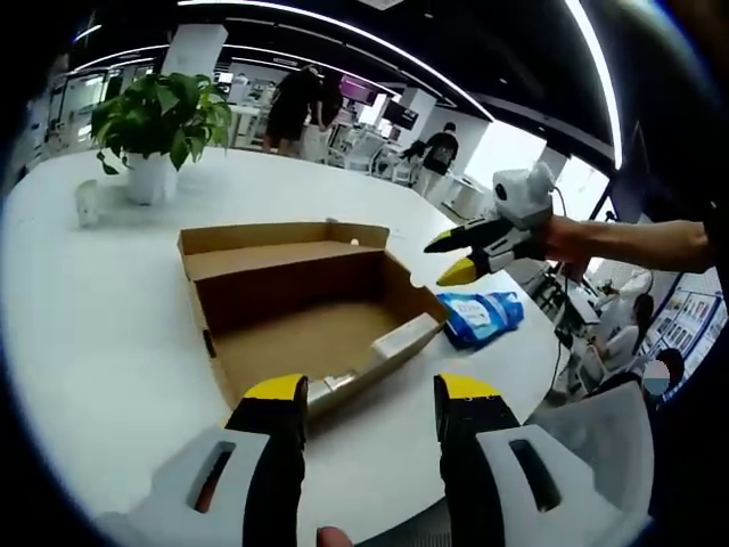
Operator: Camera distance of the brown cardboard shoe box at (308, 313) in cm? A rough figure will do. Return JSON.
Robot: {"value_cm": 34}
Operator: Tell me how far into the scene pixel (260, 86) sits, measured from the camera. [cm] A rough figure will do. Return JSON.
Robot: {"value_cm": 364}
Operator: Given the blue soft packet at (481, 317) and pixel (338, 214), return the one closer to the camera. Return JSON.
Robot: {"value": "blue soft packet at (481, 317)"}
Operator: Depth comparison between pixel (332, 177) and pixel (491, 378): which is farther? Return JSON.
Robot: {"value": "pixel (332, 177)"}
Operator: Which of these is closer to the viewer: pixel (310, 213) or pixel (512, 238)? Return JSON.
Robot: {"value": "pixel (512, 238)"}
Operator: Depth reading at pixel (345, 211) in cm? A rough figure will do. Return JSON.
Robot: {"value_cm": 69}
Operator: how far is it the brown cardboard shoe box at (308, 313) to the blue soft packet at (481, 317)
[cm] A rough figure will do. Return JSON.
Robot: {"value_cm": 33}
